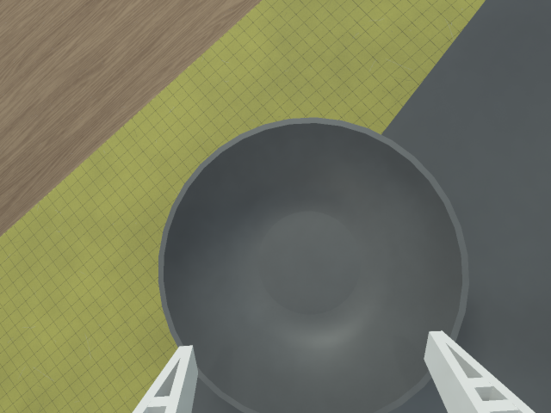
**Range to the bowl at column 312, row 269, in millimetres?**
223 millimetres

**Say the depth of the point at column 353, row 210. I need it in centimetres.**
22.1 centimetres

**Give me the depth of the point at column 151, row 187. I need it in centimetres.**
24.5 centimetres

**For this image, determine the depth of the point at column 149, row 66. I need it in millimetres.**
1228 millimetres

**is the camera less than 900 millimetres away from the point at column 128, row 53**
no

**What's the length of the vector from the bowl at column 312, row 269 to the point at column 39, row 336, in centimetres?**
19.3 centimetres

